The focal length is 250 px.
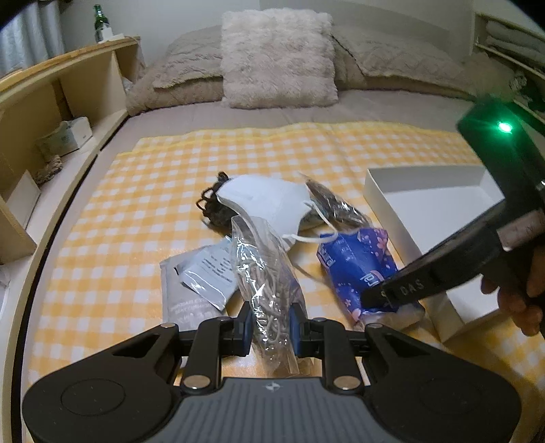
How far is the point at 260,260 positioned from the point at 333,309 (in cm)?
14.7

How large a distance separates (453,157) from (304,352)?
63.9 centimetres

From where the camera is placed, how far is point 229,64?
0.612 m

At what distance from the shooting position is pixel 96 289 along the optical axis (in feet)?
0.874

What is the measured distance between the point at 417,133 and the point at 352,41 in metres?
0.579

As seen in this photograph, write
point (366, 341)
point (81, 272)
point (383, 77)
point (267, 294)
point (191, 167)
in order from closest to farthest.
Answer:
1. point (366, 341)
2. point (267, 294)
3. point (81, 272)
4. point (191, 167)
5. point (383, 77)

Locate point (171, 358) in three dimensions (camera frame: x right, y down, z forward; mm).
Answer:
(-36, 39, 81)

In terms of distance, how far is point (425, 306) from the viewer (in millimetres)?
253

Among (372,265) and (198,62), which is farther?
(198,62)

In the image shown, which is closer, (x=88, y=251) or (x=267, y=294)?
(x=267, y=294)

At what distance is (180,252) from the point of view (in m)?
0.313

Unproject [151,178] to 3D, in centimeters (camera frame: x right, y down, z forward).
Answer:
(-22.9, -13.5, 43.3)

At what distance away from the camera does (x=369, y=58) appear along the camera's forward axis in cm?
71.2

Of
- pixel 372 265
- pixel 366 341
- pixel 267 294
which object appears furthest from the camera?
pixel 372 265

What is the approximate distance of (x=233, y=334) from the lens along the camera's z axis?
0.331ft

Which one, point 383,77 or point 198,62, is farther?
point 383,77

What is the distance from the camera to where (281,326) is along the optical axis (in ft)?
0.453

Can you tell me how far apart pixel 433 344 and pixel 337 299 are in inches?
4.93

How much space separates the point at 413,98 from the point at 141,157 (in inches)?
38.10

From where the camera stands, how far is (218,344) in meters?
0.083

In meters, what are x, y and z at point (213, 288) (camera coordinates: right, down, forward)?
(-0.059, 0.039, 0.250)

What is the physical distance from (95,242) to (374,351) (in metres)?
0.388

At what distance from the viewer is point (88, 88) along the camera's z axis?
23.23 inches
